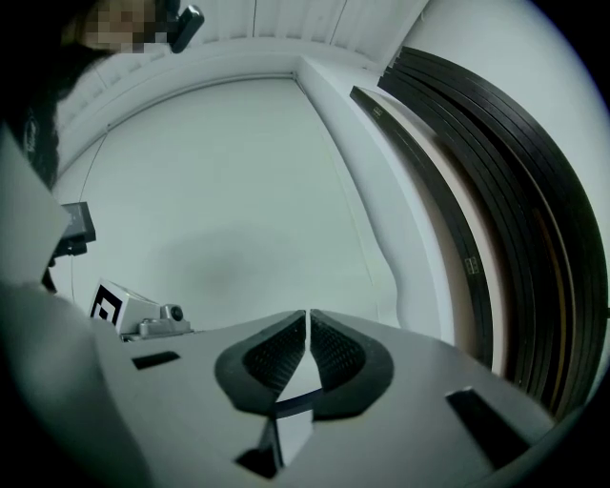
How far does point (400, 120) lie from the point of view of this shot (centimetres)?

42.5 cm.

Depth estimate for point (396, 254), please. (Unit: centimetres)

58.4 cm.

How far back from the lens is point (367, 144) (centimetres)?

56.0 cm.

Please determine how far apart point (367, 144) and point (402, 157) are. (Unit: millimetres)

173 mm.

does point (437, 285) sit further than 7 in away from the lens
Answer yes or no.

Yes.

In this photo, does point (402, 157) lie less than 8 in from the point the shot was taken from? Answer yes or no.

No.

